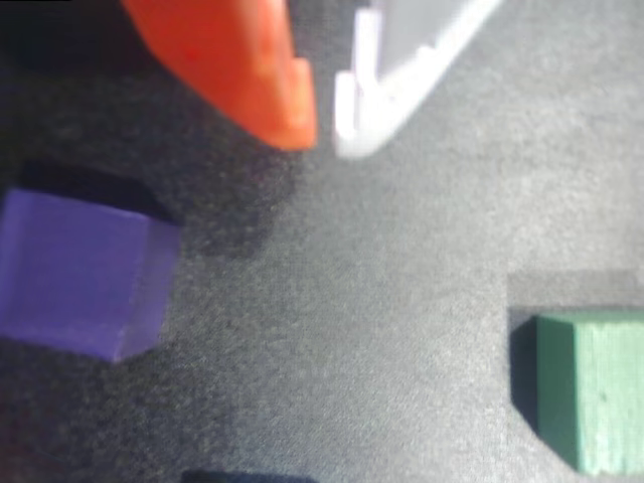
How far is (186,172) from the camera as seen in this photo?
0.498 ft

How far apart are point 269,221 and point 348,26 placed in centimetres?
4.9

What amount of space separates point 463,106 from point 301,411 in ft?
0.265

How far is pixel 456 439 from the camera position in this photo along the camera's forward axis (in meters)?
0.152

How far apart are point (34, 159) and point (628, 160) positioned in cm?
14.2

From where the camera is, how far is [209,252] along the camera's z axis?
5.95 inches

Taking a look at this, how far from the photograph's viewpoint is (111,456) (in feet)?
0.483

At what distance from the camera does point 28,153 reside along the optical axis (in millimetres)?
148

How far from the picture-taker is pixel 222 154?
0.153m

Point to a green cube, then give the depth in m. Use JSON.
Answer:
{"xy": [594, 386], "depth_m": 0.135}

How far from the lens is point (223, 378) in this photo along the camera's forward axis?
5.90 inches

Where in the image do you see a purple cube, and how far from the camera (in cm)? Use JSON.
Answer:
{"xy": [82, 273], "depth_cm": 12.4}

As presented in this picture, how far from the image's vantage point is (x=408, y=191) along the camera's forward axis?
154 mm

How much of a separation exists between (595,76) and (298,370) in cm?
10.0

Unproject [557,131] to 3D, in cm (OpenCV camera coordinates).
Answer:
(5.1, -2.6, 15.7)

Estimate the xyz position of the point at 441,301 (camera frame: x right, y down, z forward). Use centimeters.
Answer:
(2.2, 1.5, 15.4)
